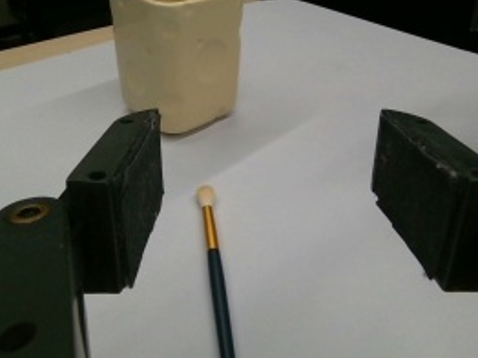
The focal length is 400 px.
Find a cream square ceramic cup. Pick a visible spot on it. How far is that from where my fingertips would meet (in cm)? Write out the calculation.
Where the fingertips would meet: pixel (277, 145), depth: about 11.2 cm
Cream square ceramic cup: pixel (176, 6), depth: about 25.8 cm
Forward = object depth - fingertip depth = 25.8 - 11.2 = 14.6 cm
Right of the fingertips: about -5.3 cm
Down from the fingertips: about -8.9 cm
Total distance = sqrt(forward^2 + right^2 + down^2) = sqrt(14.6^2 + (-5.3)^2 + (-8.9)^2) = 17.9 cm
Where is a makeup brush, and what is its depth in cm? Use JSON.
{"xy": [207, 196], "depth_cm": 25.9}
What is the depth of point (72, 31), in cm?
109.3
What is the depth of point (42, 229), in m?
0.07
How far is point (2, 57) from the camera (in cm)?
47.8
